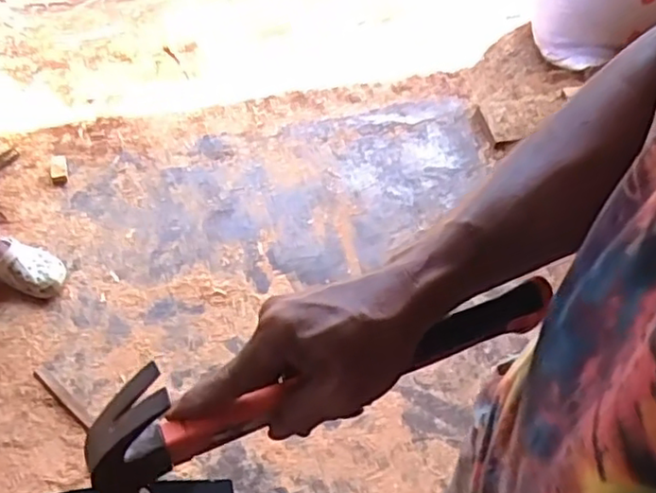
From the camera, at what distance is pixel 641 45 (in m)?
0.434

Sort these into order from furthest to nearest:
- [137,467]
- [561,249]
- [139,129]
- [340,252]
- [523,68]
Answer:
[523,68] → [139,129] → [340,252] → [561,249] → [137,467]

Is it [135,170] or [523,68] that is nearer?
[135,170]

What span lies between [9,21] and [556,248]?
8.337 feet

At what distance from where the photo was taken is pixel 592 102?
1.413ft

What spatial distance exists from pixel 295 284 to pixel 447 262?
1.407m

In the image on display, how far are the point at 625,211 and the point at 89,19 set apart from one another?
8.098 feet

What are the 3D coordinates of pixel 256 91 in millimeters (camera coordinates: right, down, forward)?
(-277, -597, 2485)

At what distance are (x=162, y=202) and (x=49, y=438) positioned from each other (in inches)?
30.11

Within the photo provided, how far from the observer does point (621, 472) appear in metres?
0.273

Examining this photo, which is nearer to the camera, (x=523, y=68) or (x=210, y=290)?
(x=210, y=290)

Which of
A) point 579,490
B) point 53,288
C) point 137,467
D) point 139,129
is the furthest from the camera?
point 139,129

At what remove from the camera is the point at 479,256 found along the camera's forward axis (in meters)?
0.400

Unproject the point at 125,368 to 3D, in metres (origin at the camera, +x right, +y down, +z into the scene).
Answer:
(-0.495, 0.297, 1.536)

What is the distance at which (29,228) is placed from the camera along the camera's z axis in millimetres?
1771

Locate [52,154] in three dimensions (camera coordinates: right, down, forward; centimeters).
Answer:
(-86.0, -28.7, 195.5)

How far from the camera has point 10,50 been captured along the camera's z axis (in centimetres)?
227.3

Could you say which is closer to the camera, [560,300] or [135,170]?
[560,300]

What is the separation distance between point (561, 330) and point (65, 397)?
137.6 centimetres

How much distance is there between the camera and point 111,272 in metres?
1.710

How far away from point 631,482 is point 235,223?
1.650 metres

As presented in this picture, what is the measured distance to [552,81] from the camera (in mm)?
2374

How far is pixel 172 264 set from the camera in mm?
1770
